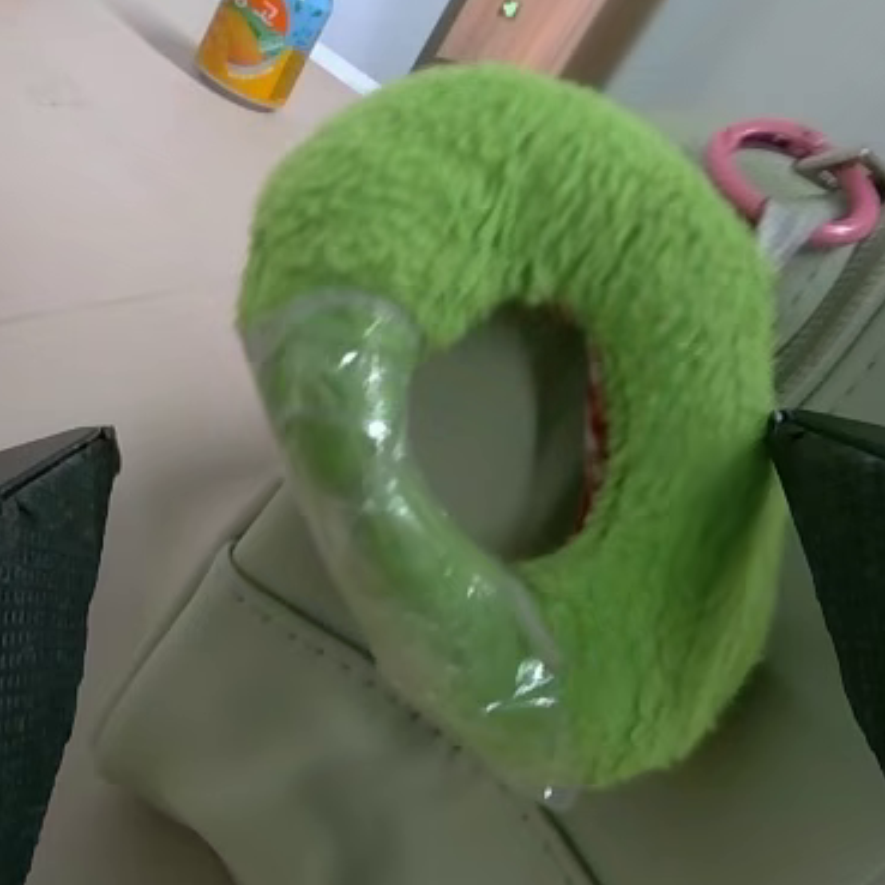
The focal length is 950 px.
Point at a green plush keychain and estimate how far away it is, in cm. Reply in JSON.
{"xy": [476, 190], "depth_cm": 9.2}
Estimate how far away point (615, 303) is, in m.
0.10
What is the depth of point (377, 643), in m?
0.10
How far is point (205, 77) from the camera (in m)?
0.58
